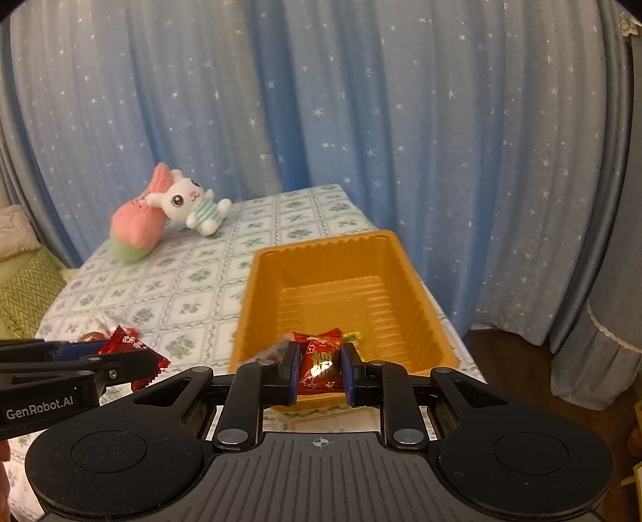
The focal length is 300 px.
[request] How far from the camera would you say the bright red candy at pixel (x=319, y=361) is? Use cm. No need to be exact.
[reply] 13 centimeters from the camera.
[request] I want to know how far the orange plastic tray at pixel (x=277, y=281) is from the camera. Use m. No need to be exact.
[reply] Roughly 0.46 meters from the viewpoint.
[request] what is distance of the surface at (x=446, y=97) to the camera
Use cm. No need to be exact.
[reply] Close to 66 centimeters.
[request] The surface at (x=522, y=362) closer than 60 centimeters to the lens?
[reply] no
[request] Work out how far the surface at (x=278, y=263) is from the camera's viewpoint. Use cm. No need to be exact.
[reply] About 46 centimeters.
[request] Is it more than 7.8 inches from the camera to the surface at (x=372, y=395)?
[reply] no
